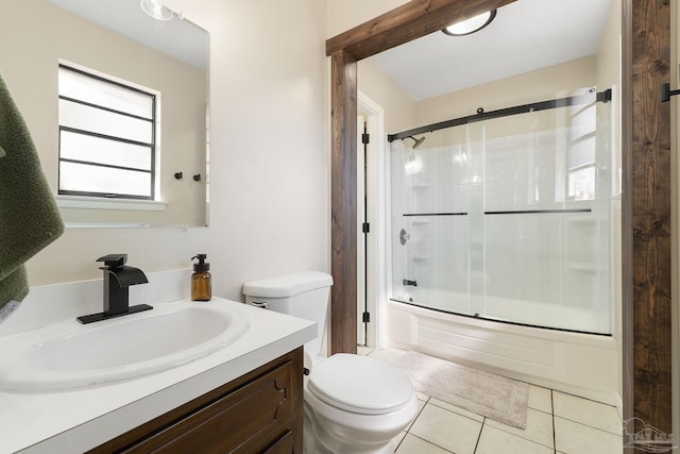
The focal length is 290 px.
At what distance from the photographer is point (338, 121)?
5.69 feet

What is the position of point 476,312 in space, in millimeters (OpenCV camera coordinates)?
(1075, 669, 2307)

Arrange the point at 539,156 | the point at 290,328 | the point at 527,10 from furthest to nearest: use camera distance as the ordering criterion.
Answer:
the point at 539,156, the point at 527,10, the point at 290,328

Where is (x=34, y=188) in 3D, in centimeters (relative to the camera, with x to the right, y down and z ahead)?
(-50, -6, 48)

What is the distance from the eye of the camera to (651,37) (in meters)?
1.01

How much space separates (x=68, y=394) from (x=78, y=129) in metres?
0.77

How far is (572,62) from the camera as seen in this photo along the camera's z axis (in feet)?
8.50

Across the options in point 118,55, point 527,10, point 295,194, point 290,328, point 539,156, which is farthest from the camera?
point 539,156

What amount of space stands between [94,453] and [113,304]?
52cm

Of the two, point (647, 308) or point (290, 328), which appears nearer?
point (290, 328)

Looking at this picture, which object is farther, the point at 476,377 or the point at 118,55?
the point at 476,377

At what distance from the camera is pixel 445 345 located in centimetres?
225

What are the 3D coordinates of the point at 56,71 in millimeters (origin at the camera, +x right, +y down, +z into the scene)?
(-802, -439, 830)

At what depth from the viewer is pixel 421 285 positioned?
272cm

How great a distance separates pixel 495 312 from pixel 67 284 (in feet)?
8.34

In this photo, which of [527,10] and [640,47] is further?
[527,10]

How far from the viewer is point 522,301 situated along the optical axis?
2.38 m

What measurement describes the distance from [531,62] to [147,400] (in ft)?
11.3

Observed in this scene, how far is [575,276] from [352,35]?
228 centimetres

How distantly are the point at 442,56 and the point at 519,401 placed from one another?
103 inches

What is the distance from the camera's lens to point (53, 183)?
0.82m

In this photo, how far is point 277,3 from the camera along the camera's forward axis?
1.47m

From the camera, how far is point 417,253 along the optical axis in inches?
110
